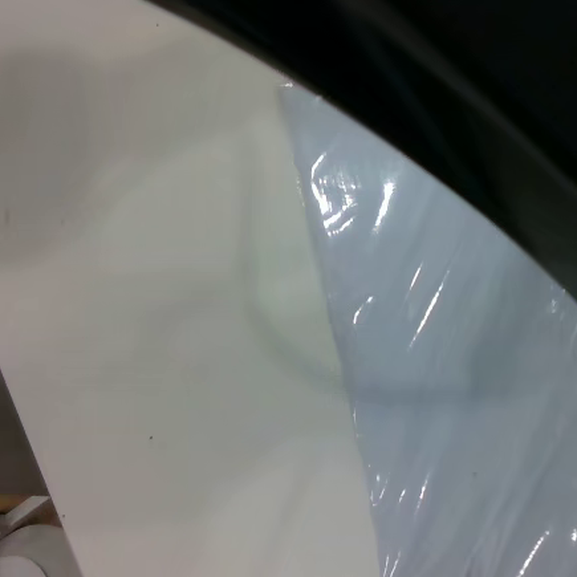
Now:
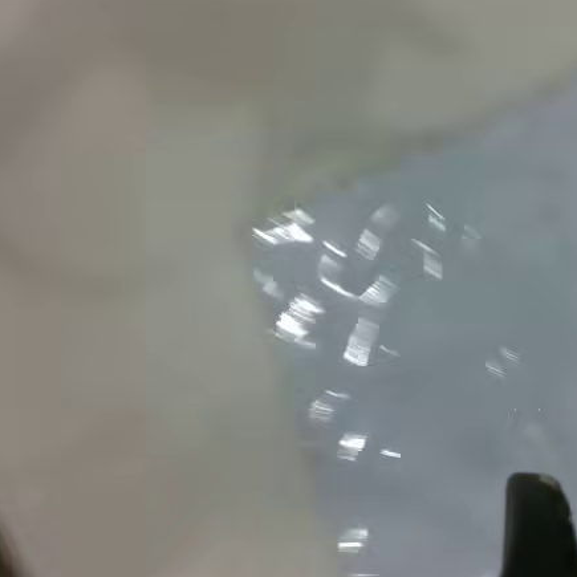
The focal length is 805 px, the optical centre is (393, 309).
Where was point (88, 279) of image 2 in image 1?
[166, 161]
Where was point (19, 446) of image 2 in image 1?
[75, 349]
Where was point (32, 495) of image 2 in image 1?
[86, 407]
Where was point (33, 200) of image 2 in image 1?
[110, 62]
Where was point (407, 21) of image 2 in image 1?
out of view
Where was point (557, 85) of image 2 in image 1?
out of view
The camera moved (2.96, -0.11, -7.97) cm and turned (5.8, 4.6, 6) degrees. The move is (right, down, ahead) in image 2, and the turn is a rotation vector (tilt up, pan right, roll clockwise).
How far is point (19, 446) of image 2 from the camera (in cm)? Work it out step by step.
In image 1: (75, 349)
Lens distortion: small
Corrected for the turn = (75, 349) rotated by (-5.8, -4.6, -6) degrees = (4, 473)
Disparity in y = 473 - 446 = 27 px
Pixels from centre = 473 - 309 = 164 px
Depth = (focal length * move down - pixels from centre * move ahead) / disparity = (805 * (-0.11) - 164 * (-7.97)) / 27 = (-88.55 - (-1307.08)) / 27 = 1218.53 / 27 = 45.1 cm
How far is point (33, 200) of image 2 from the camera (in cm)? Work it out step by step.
In image 1: (110, 62)
Lens distortion: small
Corrected for the turn = (110, 62) rotated by (-5.8, -4.6, -6) degrees = (22, 176)
Disparity in y = 176 - 200 = -24 px
Pixels from centre = 176 - 309 = -133 px
Depth = (focal length * move down - pixels from centre * move ahead) / disparity = (805 * (-0.11) - (-133) * (-7.97)) / (-24) = (-88.55 - 1060.01) / (-24) = -1148.56 / (-24) = 47.9 cm
